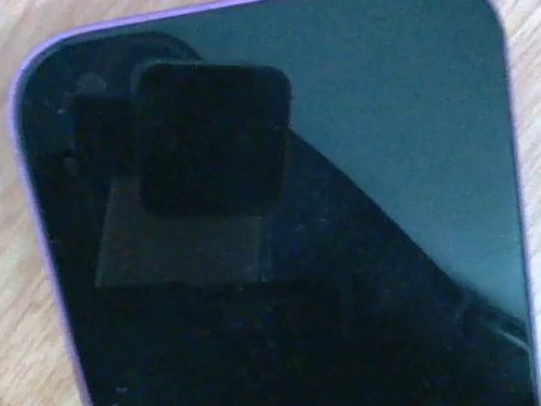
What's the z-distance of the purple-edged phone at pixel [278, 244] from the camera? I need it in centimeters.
8.6 centimeters
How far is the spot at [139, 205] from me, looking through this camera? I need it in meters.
0.084 meters
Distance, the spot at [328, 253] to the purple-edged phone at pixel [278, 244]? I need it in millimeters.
8 millimeters
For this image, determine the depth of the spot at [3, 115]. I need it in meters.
0.088 meters
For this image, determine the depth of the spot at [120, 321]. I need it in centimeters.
8.5 centimeters
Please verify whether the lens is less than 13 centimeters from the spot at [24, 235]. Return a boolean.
true
